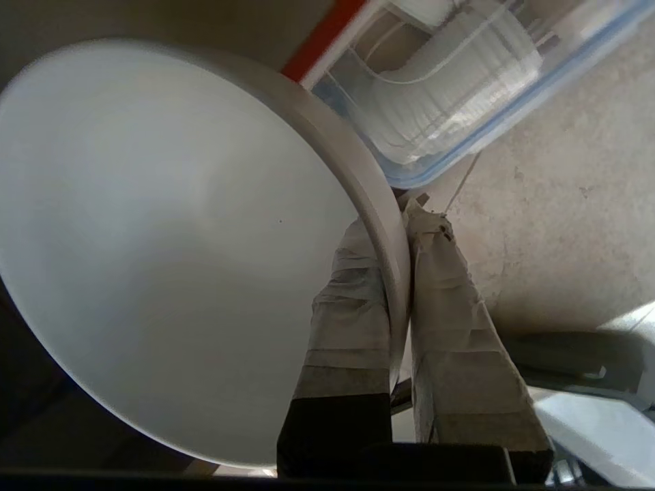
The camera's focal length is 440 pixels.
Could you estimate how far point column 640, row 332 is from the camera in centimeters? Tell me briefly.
About 62.0 centimetres from the camera.

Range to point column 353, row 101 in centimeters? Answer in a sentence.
It's roughly 36.9 centimetres from the lens.

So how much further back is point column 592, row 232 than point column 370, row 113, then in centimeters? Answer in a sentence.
It's 22.2 centimetres deeper.

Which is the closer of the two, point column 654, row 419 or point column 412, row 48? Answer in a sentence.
That would be point column 412, row 48.

